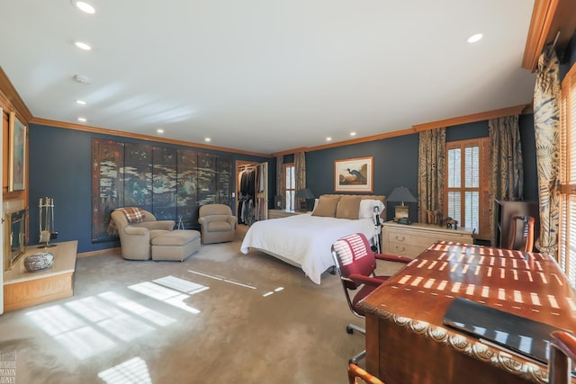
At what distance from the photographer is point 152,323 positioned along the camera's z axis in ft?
7.26

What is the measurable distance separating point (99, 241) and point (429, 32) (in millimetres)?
6042

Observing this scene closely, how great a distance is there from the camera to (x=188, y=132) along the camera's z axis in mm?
4793

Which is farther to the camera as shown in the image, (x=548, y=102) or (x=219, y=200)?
(x=219, y=200)

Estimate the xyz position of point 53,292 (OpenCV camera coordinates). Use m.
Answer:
(-2.76, 1.19, 2.68)

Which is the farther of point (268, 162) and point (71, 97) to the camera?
point (268, 162)

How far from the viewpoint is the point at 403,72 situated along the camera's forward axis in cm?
236

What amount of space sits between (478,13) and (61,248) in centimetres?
577

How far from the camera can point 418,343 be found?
0.86 m

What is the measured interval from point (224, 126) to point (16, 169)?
2960 millimetres

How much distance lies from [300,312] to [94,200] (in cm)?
461

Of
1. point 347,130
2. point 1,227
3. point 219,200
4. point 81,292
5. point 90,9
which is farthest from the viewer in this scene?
point 219,200

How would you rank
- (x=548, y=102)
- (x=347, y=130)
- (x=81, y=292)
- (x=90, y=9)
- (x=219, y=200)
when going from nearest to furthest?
(x=90, y=9), (x=548, y=102), (x=81, y=292), (x=347, y=130), (x=219, y=200)

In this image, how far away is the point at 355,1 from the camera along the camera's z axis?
1478 mm

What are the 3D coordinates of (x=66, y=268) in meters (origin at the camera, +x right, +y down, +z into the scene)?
(-2.71, 0.93, 2.78)

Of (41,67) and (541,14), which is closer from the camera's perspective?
(541,14)

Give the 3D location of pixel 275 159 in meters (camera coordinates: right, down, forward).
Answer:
(-0.40, -1.07, 7.52)

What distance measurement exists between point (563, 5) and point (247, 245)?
4.29m

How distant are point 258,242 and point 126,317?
2084 mm

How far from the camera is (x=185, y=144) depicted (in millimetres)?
5688

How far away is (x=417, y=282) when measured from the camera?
1.25 m

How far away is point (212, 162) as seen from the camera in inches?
244

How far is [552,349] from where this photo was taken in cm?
49
